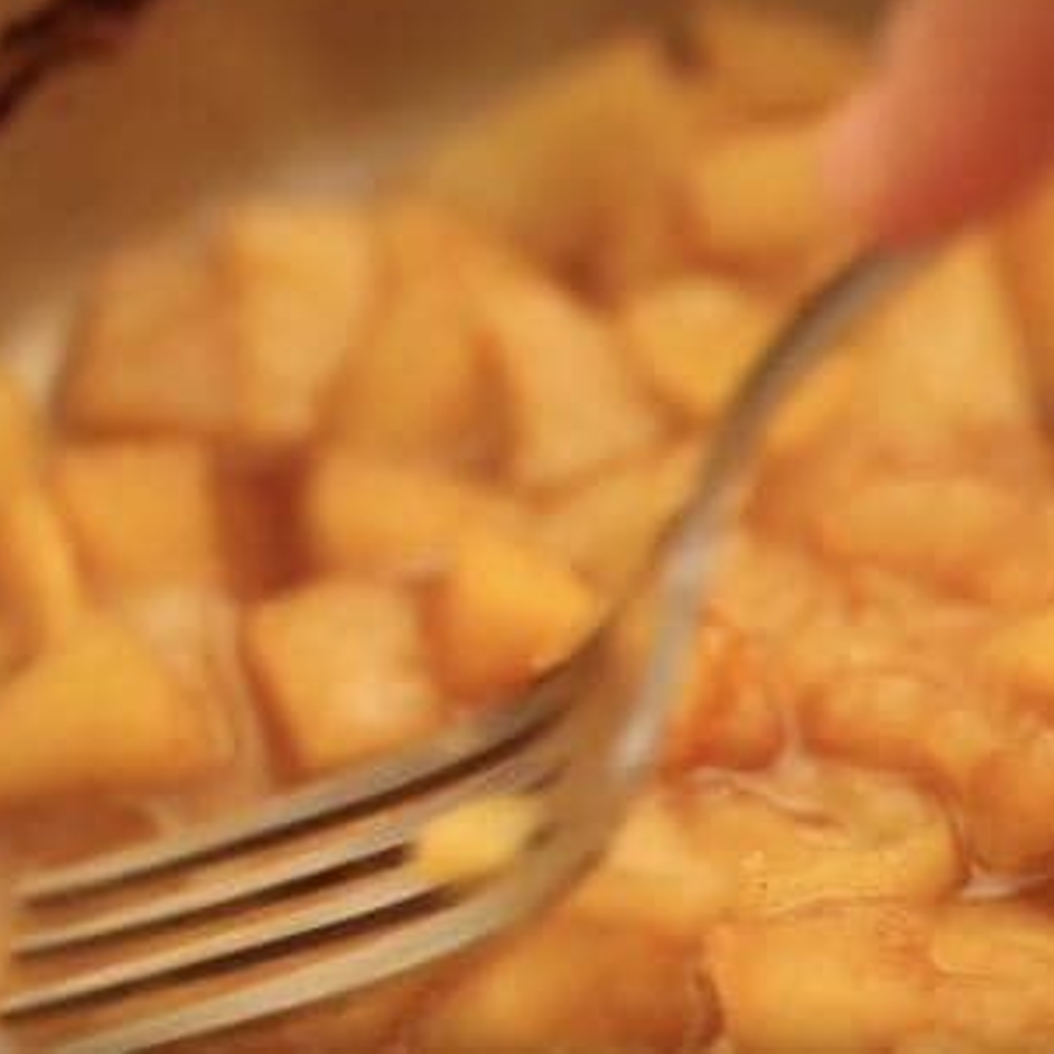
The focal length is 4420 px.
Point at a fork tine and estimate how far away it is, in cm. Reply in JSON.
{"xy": [313, 800], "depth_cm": 33.2}
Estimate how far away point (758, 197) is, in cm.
37.6
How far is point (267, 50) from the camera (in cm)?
38.8
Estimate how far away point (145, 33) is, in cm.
37.7
